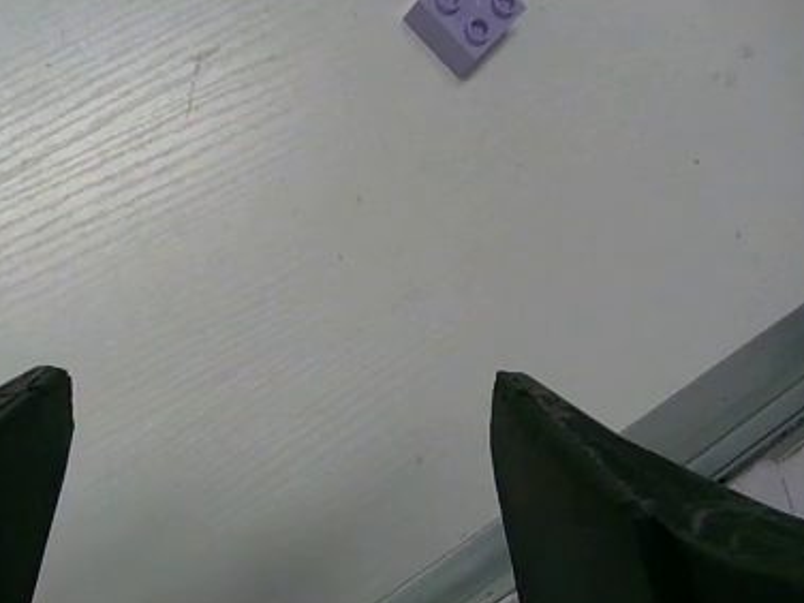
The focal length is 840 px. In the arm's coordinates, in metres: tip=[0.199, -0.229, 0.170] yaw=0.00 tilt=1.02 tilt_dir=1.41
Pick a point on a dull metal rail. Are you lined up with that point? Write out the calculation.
Dull metal rail: at (772, 383)
Going straight down, the gripper lands at: (185, 392)
Offset right in the picture ≈ 0.250 m
Offset up in the picture ≈ 0.003 m
Picture right, in the arm's axes = (cos(yaw), sin(yaw)) = (cos(0.00), sin(0.00)) = (1.000, 0.000)
Picture up, in the arm's axes = (-sin(yaw), cos(yaw)) = (0.000, 1.000)
Move = offset right × picture right + offset up × picture up = 0.250 × (1.000, 0.000) + 0.003 × (0.000, 1.000) = (0.250, 0.003) m
New position = tip + move = (0.199, -0.229) + (0.250, 0.003) = (0.449, -0.226) m
Distance to move = √(0.250² + 0.003²) = 0.250 m
Lined up (within 0.02 m)? 0.250 ≥ 0.02, so no
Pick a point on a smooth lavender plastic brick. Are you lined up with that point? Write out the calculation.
Smooth lavender plastic brick: at (467, 11)
Going straight down, the gripper lands at: (185, 392)
Offset right in the picture ≈ 0.100 m
Offset up in the picture ≈ 0.142 m
Picture right, in the arm's axes = (cos(yaw), sin(yaw)) = (cos(0.00), sin(0.00)) = (1.000, 0.000)
Picture up, in the arm's axes = (-sin(yaw), cos(yaw)) = (0.000, 1.000)
Move = offset right × picture right + offset up × picture up = 0.100 × (1.000, 0.000) + 0.142 × (0.000, 1.000) = (0.100, 0.142) m
New position = tip + move = (0.199, -0.229) + (0.100, 0.142) = (0.299, -0.087) m
Distance to move = √(0.100² + 0.142²) = 0.174 m
Lined up (within 0.02 m)? 0.174 ≥ 0.02, so no
